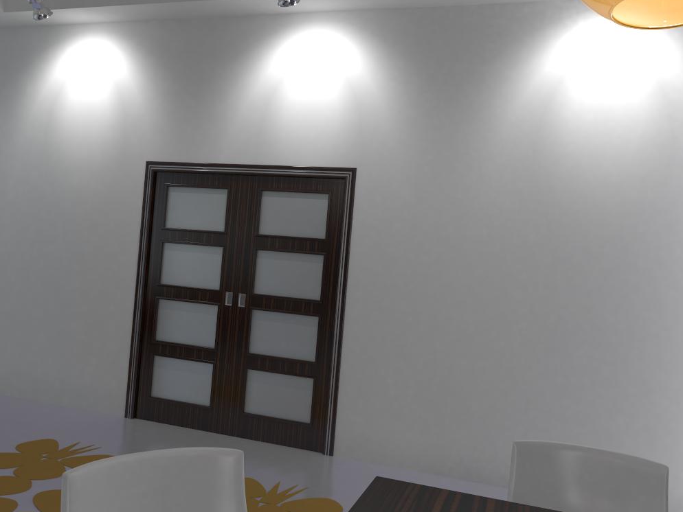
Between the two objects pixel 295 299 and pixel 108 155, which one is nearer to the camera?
pixel 295 299

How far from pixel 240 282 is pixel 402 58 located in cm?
201

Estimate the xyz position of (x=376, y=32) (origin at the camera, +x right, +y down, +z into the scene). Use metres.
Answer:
(0.25, -1.59, 4.33)

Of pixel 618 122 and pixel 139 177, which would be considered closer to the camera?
pixel 618 122

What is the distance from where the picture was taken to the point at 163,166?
483 cm

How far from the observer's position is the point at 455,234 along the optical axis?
4.12 metres

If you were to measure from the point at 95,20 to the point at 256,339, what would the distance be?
295cm

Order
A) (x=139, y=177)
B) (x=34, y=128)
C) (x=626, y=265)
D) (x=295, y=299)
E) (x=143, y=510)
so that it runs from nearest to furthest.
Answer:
1. (x=143, y=510)
2. (x=626, y=265)
3. (x=295, y=299)
4. (x=139, y=177)
5. (x=34, y=128)

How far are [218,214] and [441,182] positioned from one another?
1739 millimetres

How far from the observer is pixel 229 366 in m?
4.63

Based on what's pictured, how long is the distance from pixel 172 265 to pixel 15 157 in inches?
71.8

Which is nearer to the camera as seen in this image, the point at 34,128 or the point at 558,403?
the point at 558,403

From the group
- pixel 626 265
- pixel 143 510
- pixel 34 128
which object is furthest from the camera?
pixel 34 128

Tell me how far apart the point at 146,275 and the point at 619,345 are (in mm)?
3484

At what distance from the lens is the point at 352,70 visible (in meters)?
4.38

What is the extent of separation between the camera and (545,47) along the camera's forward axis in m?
3.98

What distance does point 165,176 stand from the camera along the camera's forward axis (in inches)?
191

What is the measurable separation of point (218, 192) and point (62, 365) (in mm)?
1993

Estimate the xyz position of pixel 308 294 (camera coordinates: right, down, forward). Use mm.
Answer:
(-240, 280, 4473)

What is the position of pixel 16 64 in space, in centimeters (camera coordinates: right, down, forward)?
(-285, -168, 532)

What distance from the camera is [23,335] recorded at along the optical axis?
17.1 feet

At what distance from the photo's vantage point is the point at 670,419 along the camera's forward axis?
12.1 ft

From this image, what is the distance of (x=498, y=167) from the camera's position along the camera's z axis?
160 inches
